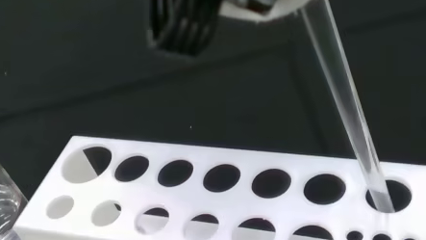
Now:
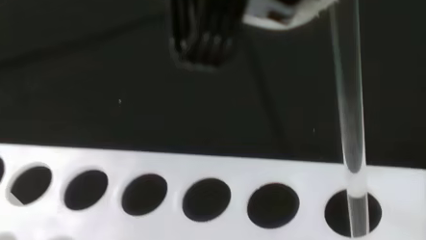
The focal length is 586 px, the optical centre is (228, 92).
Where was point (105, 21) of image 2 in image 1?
[180, 66]
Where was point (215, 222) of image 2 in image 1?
[278, 198]
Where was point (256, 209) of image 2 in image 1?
hidden
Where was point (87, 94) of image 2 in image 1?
[163, 122]
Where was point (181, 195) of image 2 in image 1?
[250, 179]
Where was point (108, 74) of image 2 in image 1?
[181, 107]
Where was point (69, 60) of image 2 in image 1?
[149, 95]
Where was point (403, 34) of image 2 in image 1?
out of view
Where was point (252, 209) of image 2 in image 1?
hidden
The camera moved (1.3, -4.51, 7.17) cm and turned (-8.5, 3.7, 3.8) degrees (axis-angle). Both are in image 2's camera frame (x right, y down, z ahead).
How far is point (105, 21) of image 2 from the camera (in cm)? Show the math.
In image 1: (180, 66)
Lens distortion: small
Corrected for the turn = (180, 66) rotated by (8.5, -3.7, -3.8) degrees = (136, -18)
Disparity in y = -18 - 21 = -39 px
Pixels from centre = -18 - 92 = -110 px
Depth = (focal length * move down - pixels from centre * move ahead) / disparity = (586 * (-4.51) - (-110) * 7.17) / (-39) = (-2642.86 - (-788.7)) / (-39) = -1854.16 / (-39) = 47.5 cm
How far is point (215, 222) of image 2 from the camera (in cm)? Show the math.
In image 1: (278, 198)
Lens distortion: small
Corrected for the turn = (278, 198) rotated by (8.5, -3.7, -3.8) degrees = (243, 108)
Disparity in y = 108 - 222 = -114 px
Pixels from centre = 108 - 92 = 16 px
Depth = (focal length * move down - pixels from centre * move ahead) / disparity = (586 * (-4.51) - 16 * 7.17) / (-114) = (-2642.86 - 114.72) / (-114) = -2757.58 / (-114) = 24.2 cm
